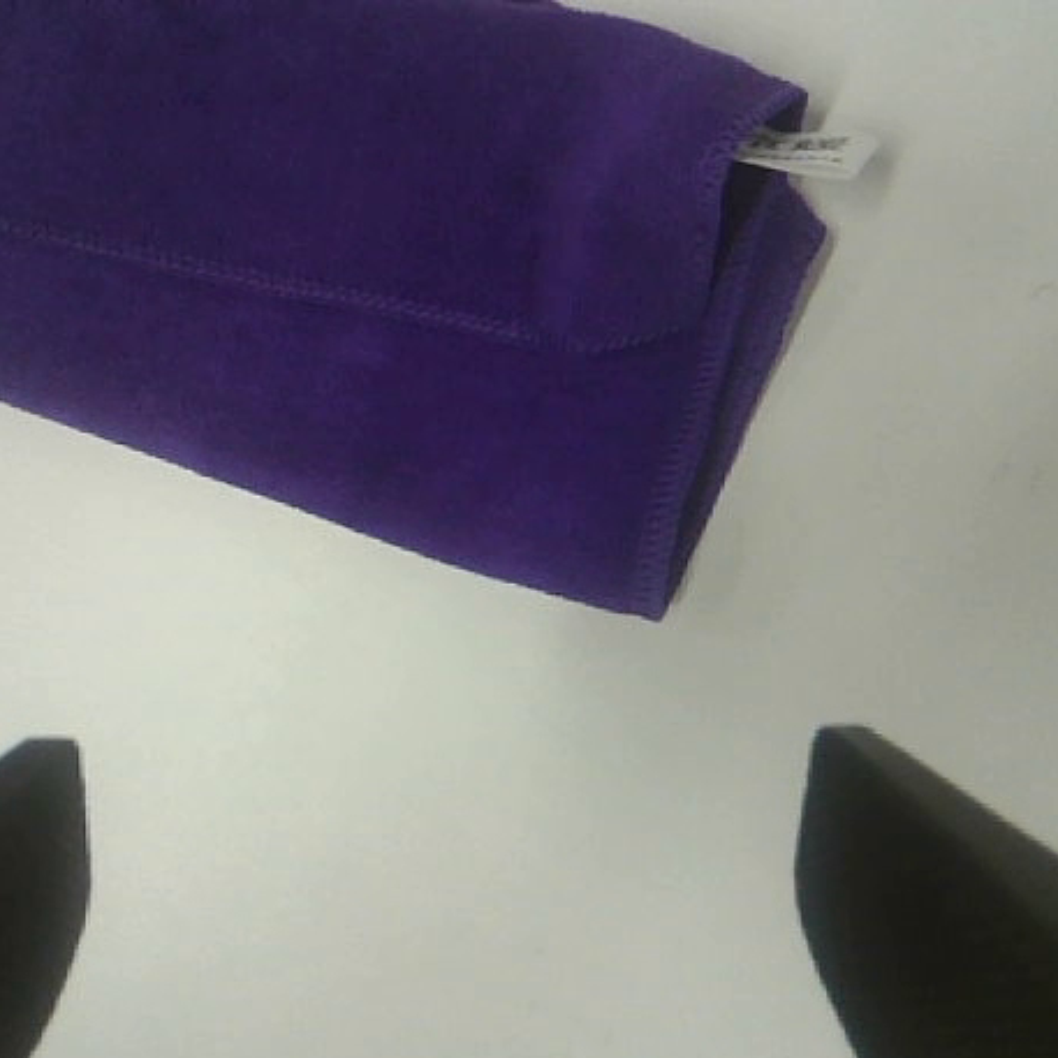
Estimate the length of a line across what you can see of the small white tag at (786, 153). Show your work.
Physical span ~ 3.0 cm
Opposite edges: (739, 152), (869, 155)
Span in the image = sqrt((869 - 739)**2 + (155 - 152)**2) = 130 px
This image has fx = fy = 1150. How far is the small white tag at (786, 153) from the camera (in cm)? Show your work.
Distance from the camera = focal length * physical span / span in the image = 1150 * 3.0 / 130 = 26.5 cm
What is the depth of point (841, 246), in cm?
26.3
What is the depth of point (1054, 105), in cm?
25.2
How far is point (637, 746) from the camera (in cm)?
28.1
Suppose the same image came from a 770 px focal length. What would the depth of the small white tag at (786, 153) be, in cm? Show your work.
Distance from the camera = focal length * physical span / span in the image = 770 * 3.0 / 130 = 17.8 cm
